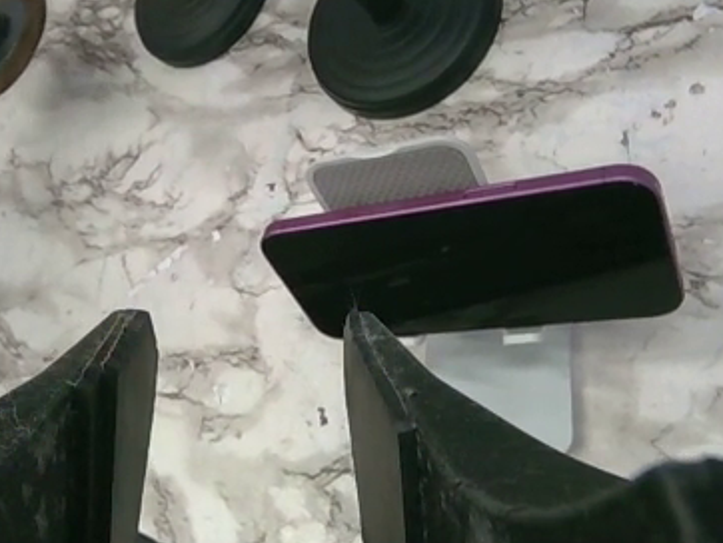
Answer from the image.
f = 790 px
Prompt: In normalised coordinates running from -1 at the right edge to +1 at the left edge, is the purple phone's horizontal coordinate negative or positive?
Response: negative

Prompt: Relative to the low white stand located at x=480, y=378, is the camera's pointing error a leftward one?
Response: yes

